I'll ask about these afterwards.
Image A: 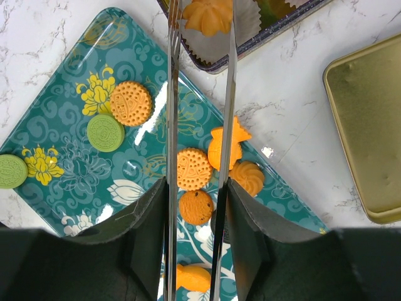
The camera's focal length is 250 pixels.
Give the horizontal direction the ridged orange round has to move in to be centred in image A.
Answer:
right
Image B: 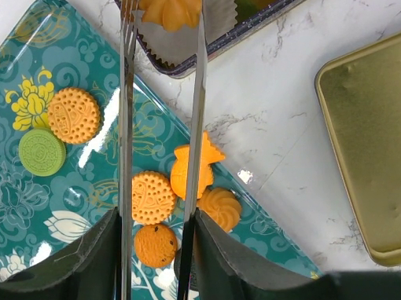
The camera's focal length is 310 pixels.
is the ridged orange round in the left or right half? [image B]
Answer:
left
